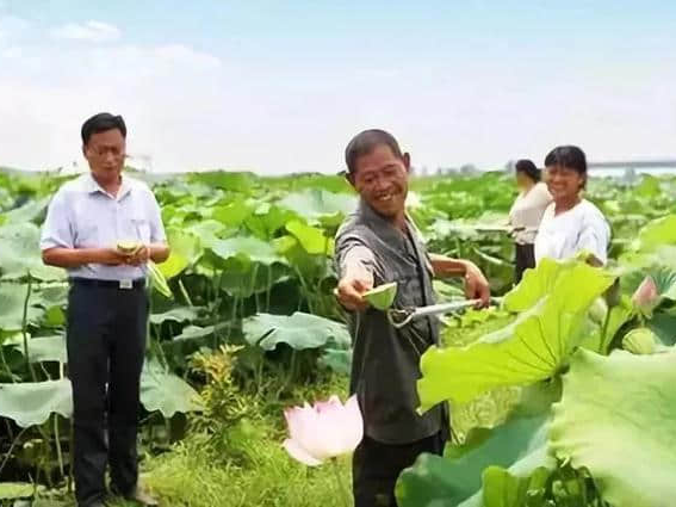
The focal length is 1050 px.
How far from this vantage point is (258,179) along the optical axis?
48.7 ft

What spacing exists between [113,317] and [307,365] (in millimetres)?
1528

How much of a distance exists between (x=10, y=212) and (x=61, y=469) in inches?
108

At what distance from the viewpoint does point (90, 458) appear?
2491mm

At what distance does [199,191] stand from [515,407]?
22.7 ft

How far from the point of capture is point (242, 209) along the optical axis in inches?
179

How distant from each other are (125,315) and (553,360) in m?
1.56

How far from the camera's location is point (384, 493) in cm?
171

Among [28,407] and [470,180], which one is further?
[470,180]

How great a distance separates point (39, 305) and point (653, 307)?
256 cm

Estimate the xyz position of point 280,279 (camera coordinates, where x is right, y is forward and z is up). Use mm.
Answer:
(-226, 4150, -104)

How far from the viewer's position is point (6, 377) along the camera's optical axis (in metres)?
3.16

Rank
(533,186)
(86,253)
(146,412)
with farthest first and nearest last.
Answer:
1. (533,186)
2. (146,412)
3. (86,253)

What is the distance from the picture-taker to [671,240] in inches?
93.1

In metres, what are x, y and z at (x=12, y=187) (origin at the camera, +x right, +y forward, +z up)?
(-2.89, 9.33, 0.58)

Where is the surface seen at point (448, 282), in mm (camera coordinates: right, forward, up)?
(553, 5230, -143)

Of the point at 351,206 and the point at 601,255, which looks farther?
the point at 351,206

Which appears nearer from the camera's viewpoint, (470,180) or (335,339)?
(335,339)

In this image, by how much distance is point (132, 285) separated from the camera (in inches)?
95.1

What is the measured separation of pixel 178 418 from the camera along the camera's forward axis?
130 inches

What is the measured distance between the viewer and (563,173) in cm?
288

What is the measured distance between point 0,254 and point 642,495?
2.85 metres

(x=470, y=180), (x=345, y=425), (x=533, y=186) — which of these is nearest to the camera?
(x=345, y=425)
